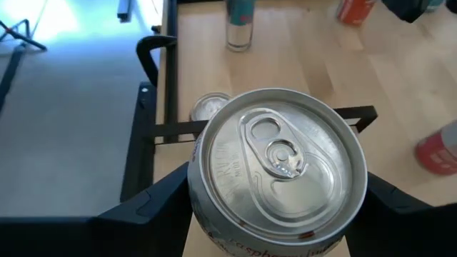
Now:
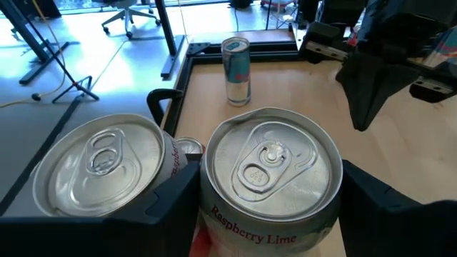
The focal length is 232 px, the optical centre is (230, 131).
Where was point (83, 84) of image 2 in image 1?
[19, 31]
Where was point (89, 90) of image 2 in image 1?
[30, 38]
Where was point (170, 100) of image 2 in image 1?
[163, 49]
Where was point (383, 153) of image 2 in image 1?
[386, 91]
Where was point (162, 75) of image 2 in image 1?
[119, 15]
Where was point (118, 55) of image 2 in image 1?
out of view
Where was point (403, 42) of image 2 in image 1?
out of view
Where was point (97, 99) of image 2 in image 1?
[44, 49]
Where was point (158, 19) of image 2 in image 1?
out of view
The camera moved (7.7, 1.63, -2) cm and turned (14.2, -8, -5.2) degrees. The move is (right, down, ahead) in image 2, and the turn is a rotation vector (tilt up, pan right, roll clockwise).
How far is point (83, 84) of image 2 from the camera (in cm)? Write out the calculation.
Match in image 1: (19, 31)
Lens distortion: small
With the camera's turn undone = (19, 31) rotated by (-14.2, 8, 5.2) degrees = (90, 86)
Shift in x = 90 - 83 = 7 px, too small to triangulate
Estimated depth ≈ 216.1 cm
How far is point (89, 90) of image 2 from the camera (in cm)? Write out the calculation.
Match in image 1: (30, 38)
Lens distortion: small
With the camera's turn undone = (30, 38) rotated by (-14.2, 8, 5.2) degrees = (96, 92)
Shift in x = 96 - 89 = 7 px, too small to triangulate
Estimated depth ≈ 209.8 cm
